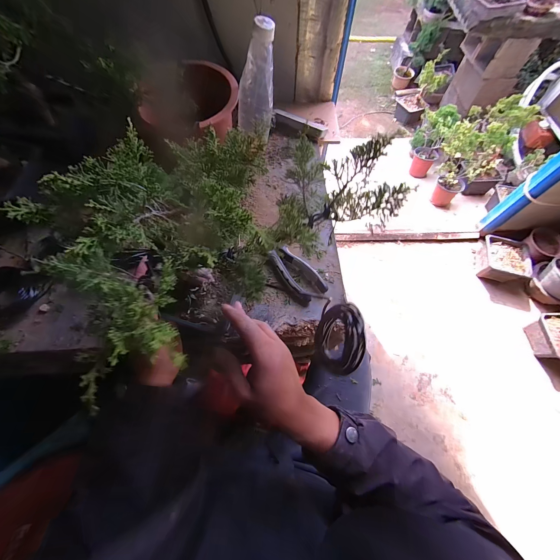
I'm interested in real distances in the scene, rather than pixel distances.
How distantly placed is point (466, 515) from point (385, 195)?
4.631 ft

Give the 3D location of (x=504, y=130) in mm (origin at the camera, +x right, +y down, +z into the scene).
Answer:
(1098, -733, 1221)

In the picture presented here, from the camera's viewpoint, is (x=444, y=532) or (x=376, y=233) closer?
(x=444, y=532)

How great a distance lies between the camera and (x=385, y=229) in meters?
1.182

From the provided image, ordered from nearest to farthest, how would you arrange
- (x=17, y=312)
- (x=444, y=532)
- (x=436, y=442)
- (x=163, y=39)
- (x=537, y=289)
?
(x=444, y=532)
(x=17, y=312)
(x=163, y=39)
(x=436, y=442)
(x=537, y=289)

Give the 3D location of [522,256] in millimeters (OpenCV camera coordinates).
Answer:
(1012, -97, 1043)

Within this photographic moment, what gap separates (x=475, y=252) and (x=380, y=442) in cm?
120.1

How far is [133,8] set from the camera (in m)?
0.480

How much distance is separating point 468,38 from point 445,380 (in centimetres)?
207.4

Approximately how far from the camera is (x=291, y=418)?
27.0 cm

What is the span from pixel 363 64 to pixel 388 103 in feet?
1.955

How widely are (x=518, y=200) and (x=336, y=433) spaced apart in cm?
127.7

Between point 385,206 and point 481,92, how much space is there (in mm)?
1082

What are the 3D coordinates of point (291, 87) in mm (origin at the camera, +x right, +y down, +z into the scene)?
(30, -483, 627)

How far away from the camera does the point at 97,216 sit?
174 mm

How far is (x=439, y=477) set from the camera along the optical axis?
0.290 m

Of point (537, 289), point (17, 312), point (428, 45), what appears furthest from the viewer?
point (428, 45)

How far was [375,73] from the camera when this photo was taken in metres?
2.081

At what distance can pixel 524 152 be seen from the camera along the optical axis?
1.484m

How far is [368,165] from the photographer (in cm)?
158.2

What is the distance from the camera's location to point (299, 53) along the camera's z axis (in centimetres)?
56.4

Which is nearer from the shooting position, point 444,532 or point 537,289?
point 444,532

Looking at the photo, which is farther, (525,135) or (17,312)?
(525,135)
